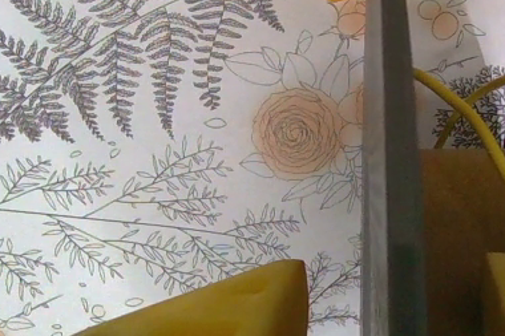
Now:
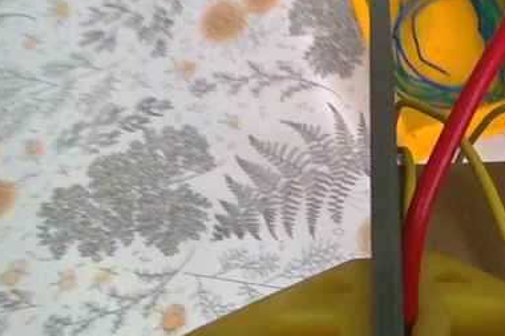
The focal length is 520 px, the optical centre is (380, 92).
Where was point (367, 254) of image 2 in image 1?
[271, 163]
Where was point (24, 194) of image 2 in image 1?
out of view
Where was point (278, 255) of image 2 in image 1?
[108, 167]
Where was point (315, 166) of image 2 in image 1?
[162, 3]
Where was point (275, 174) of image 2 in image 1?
[86, 20]
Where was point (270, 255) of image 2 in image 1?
[93, 168]
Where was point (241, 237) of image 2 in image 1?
[34, 137]
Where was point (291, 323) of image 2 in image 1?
on the gripper
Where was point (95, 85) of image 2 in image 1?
out of view
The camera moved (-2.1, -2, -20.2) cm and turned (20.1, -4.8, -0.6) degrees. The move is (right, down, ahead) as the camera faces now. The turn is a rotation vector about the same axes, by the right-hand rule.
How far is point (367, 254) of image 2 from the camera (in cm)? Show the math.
In image 1: (271, 163)
Lens distortion: small
With the camera's turn undone = (271, 163) rotated by (-20.1, 4.8, 0.6) degrees = (304, 363)
Disparity in y = 363 − 254 = 109 px
Pixels from centre = 363 − 92 = 271 px
Depth = (focal length × move down − pixels from centre × move ahead) / disparity = (520 × (-2) − 271 × (-20.2)) / 109 = (-1040 − (-5474.2)) / 109 = 4434.2 / 109 = 40.7 cm
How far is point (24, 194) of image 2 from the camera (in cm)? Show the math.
In image 1: out of view, so can't triangulate
Depth by eye ≈ 43.4 cm
